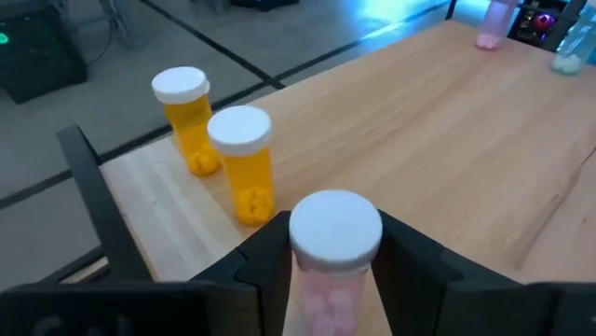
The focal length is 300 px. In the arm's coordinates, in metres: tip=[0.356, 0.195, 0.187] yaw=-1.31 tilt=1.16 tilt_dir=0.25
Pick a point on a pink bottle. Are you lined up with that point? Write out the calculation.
Pink bottle: at (335, 252)
Where the gripper would land, going straight down: (328, 223)
Offset right in the image ~ -0.001 m
Offset up in the image ~ -0.022 m
Image right, in the arm's axes = (cos(yaw), sin(yaw)) = (cos(-1.31), sin(-1.31)) = (0.258, -0.966)
Image up, in the arm's axes = (-sin(yaw), cos(yaw)) = (0.966, 0.258)
Move = offset right * image right + offset up * image up = -0.001 * (0.258, -0.966) + (-0.022) * (0.966, 0.258) = (-0.022, -0.005) m
Target = tip + move = (0.356, 0.195) + (-0.022, -0.005) = (0.334, 0.190) m
Length of the move = sqrt((-0.022)**2 + (-0.005)**2) = 0.023 m
Lined up (within 0.02 m)? 0.023 >= 0.02, so no
